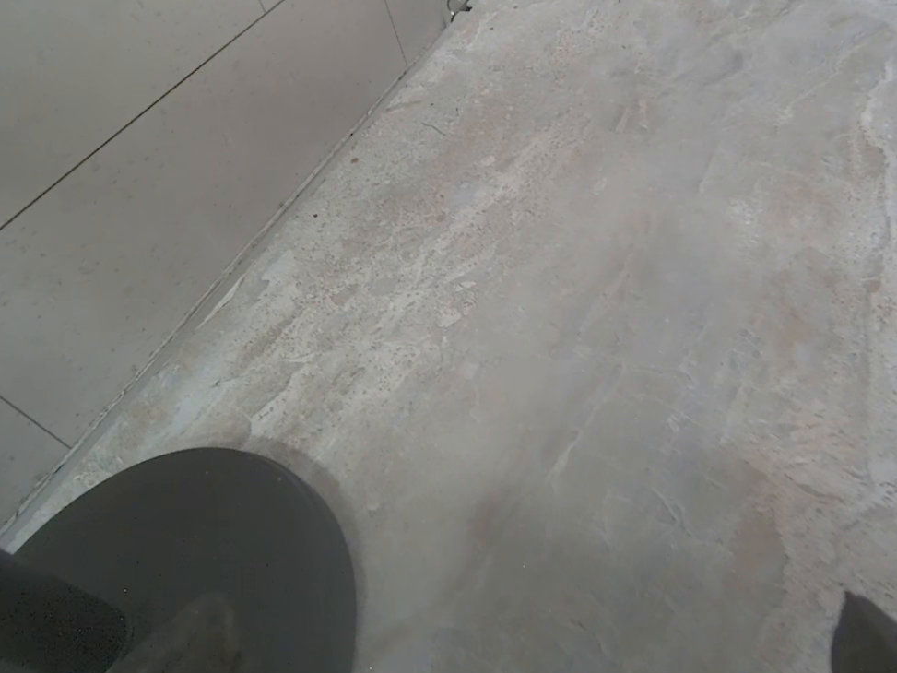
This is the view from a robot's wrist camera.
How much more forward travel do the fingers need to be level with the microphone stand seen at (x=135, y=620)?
0.042 m.
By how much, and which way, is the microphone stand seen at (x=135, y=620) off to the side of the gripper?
0.104 m left.
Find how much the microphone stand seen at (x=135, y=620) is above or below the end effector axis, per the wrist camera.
0.062 m down.
